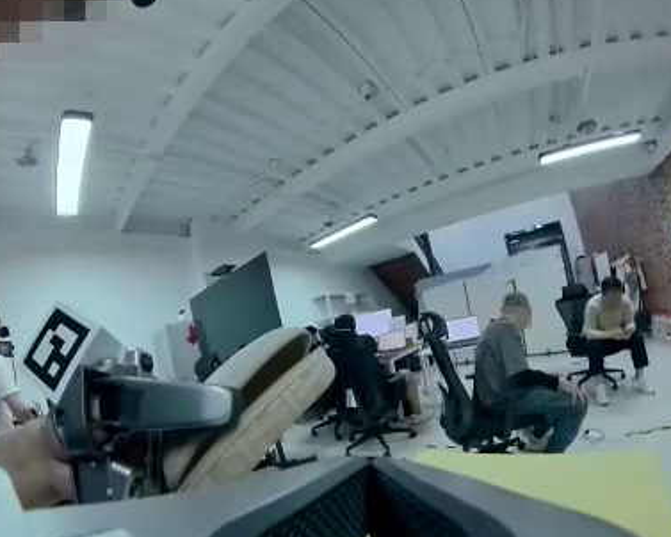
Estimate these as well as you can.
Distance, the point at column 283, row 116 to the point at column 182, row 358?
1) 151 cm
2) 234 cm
2
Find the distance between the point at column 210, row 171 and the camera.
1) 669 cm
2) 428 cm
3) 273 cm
3
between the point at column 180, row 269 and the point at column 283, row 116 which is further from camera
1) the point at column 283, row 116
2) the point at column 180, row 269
2
